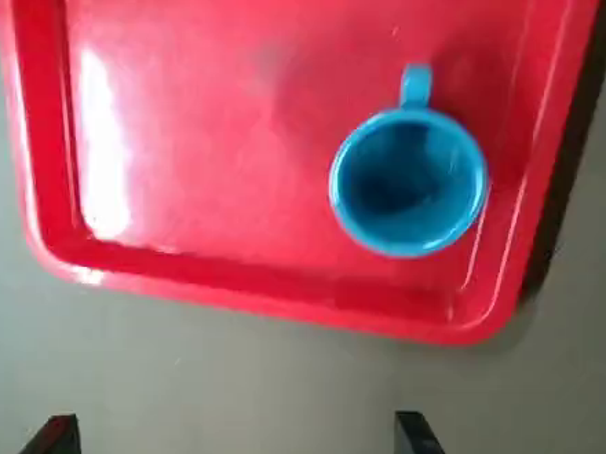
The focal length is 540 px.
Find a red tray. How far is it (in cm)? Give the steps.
Position in the image: (243, 297)
Endpoints: (10, 121), (590, 121)
Apparent span = 590 - 10 = 580 px
Actual span ≈ 35.5 cm
Distance from the camera = focal length * actual span / apparent span = 540 * 35.5 / 580 = 33.1 cm
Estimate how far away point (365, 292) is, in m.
0.364
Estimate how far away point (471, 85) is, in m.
0.307
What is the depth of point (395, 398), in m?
0.399
